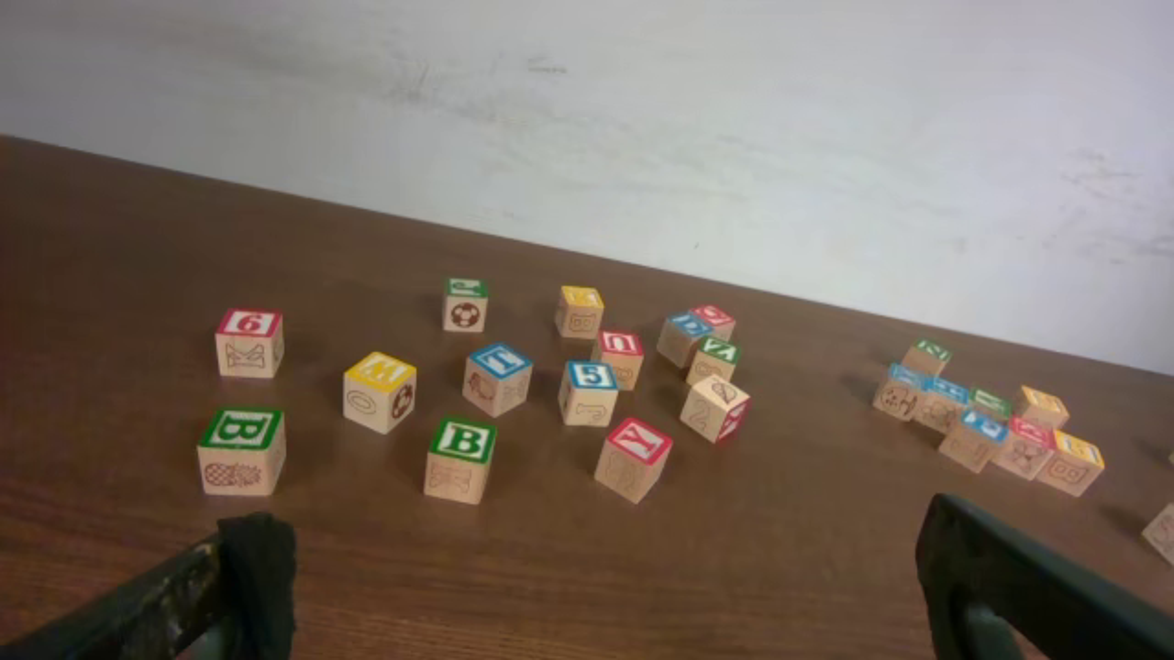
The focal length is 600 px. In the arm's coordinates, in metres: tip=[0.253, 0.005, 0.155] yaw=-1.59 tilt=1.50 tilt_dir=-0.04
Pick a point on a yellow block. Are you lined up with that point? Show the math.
Yellow block: at (380, 373)
Spot straight below the gripper: below the image
Gap right in the image: about -0.090 m
Gap up in the image: about 0.218 m
Image right, in the arm's axes = (cos(yaw), sin(yaw)) = (cos(-1.59), sin(-1.59)) = (-0.019, -1.000)
Image up, in the arm's axes = (-sin(yaw), cos(yaw)) = (1.000, -0.019)
Move = gap right * image right + gap up * image up = -0.090 * (-0.019, -1.000) + 0.218 * (1.000, -0.019) = (0.220, 0.086) m
Target = tip + move = (0.253, 0.005) + (0.220, 0.086) = (0.473, 0.091) m
Distance to move = sqrt(0.220^2 + 0.086^2) = 0.236 m
Lined up (within 0.02 m)? 0.236 >= 0.02, so no
